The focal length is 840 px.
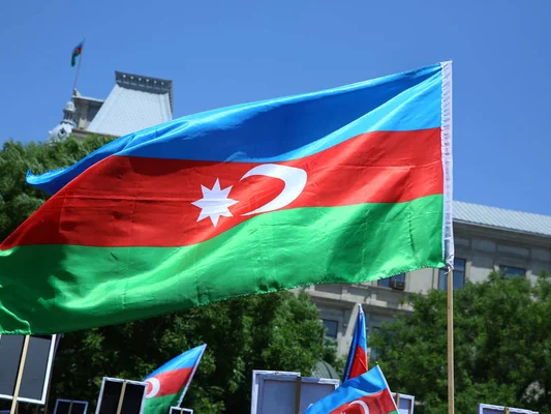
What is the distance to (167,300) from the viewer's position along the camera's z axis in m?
6.74

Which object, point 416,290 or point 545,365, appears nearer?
point 545,365

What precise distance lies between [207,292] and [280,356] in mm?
18233

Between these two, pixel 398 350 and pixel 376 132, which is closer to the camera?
pixel 376 132

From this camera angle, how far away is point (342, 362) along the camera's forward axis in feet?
121

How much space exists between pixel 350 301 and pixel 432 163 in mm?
34163

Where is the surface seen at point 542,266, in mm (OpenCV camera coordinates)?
(13580, 3026, 42675)

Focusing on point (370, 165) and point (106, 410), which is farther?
point (106, 410)

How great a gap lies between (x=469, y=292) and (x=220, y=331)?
11249mm

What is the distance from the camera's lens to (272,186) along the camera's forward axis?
7492mm

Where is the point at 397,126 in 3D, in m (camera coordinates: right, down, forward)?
(1.14, -0.75, 7.87)

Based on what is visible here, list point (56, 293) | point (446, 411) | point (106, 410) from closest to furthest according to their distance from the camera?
point (56, 293) → point (106, 410) → point (446, 411)

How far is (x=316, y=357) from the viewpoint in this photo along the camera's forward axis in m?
29.5

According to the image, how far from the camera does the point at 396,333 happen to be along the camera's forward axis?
30976mm

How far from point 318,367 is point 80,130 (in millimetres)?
18036

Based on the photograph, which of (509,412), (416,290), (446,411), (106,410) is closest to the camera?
(509,412)

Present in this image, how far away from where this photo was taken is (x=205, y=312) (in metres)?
22.7

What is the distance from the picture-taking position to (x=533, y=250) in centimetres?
4293

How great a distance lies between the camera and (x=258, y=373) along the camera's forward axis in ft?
28.9

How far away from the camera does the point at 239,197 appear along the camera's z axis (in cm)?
741

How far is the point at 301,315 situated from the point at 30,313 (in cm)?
2481

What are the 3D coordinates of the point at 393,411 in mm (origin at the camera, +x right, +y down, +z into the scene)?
(1155, 2000, 8220)

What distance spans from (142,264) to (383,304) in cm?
3561
